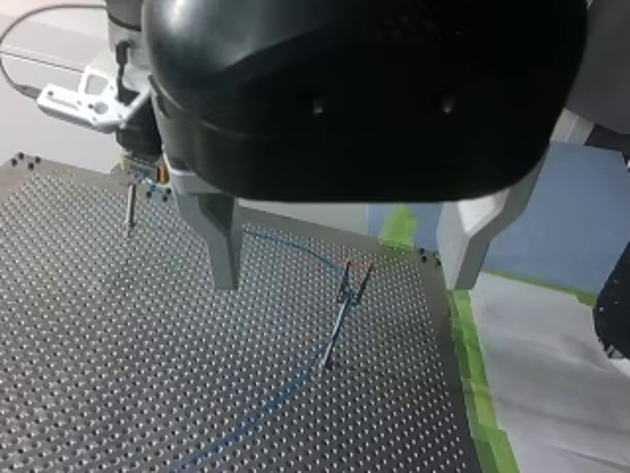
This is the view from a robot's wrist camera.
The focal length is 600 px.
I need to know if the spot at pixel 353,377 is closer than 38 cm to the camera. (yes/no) no
